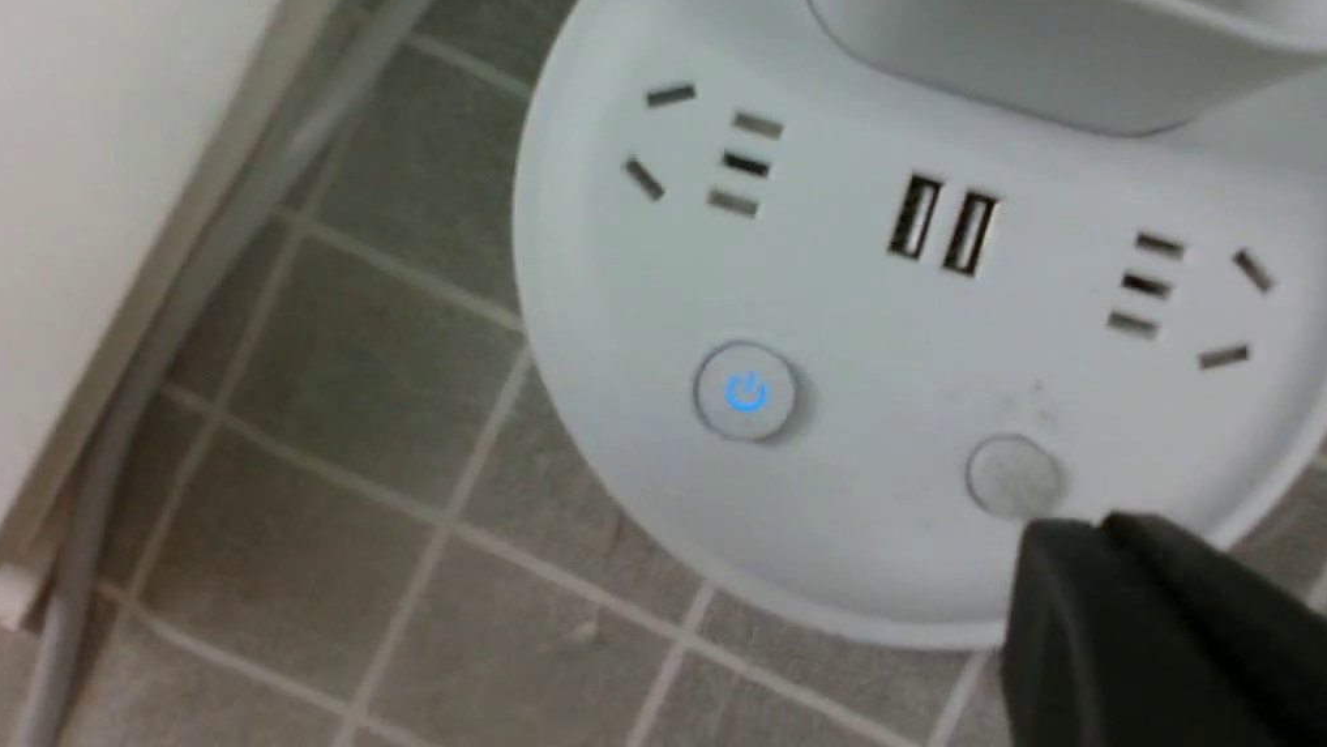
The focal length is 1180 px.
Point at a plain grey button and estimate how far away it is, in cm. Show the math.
Position in the image: (1013, 474)
Edges: (967, 463), (1063, 493)
Size in pixels = √((1063 − 967)² + (493 − 463)²) = 101 px
True size ≈ 1.5 cm
Depth = focal length × true size / size in pixels = 1180 × 1.5 / 101 = 17.5 cm
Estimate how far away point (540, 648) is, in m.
0.211
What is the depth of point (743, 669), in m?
0.210
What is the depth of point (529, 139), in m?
0.184
